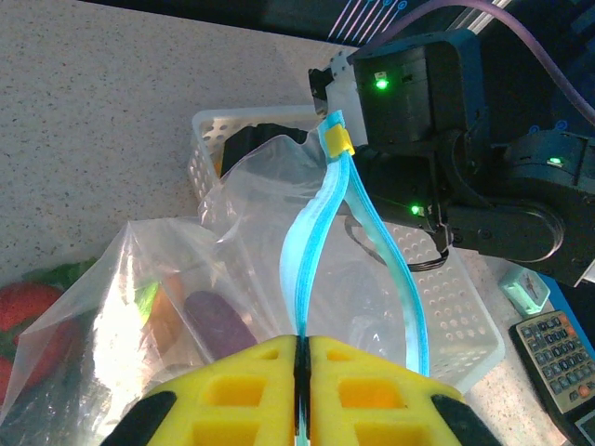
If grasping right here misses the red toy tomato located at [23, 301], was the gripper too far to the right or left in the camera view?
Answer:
right
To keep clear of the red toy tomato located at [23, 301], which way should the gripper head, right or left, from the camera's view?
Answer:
right
